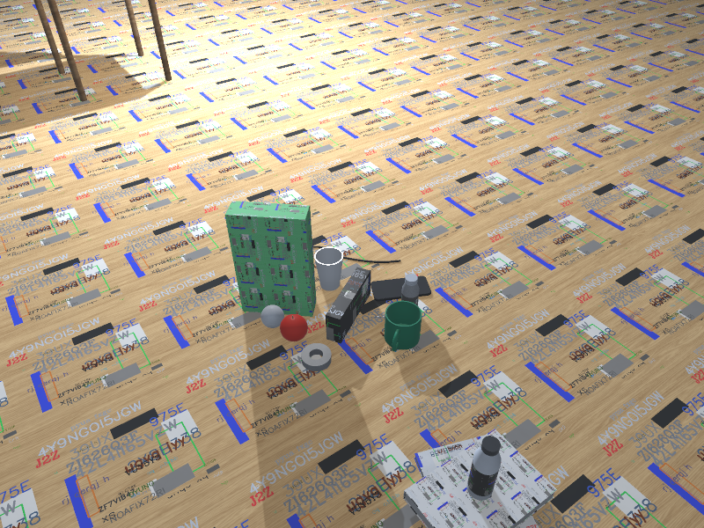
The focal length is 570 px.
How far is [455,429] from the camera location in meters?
1.175

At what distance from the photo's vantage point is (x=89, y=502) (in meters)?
1.061

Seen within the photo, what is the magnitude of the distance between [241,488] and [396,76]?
80.65 inches

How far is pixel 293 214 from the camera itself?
1253mm

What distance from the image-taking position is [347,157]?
204.5cm

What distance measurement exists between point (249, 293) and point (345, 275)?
0.281 meters

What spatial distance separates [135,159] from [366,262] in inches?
39.70

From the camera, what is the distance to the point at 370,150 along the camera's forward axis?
6.818ft

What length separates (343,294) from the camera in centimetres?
137.0

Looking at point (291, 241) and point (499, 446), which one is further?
point (291, 241)

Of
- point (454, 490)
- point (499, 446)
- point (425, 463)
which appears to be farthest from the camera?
point (425, 463)

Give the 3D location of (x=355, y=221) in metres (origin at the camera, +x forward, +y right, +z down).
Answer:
(1.741, 0.012, -0.131)

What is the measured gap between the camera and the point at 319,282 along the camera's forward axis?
1.503m

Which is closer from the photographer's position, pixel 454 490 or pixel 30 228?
pixel 454 490

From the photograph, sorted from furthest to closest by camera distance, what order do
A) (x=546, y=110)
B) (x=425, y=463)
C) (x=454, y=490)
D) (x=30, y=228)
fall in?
(x=546, y=110)
(x=30, y=228)
(x=425, y=463)
(x=454, y=490)

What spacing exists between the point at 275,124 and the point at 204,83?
1.825 ft

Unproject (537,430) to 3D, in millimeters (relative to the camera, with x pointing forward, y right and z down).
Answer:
(1170, 381, 343)

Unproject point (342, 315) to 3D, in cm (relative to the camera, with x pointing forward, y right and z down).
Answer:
(131.6, -2.1, 11.9)

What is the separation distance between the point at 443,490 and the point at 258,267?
25.17 inches

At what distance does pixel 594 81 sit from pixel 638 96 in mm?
211

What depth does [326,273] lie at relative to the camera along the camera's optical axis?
145.2cm

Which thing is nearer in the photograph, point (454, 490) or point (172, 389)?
point (454, 490)

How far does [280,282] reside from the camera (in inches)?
53.68
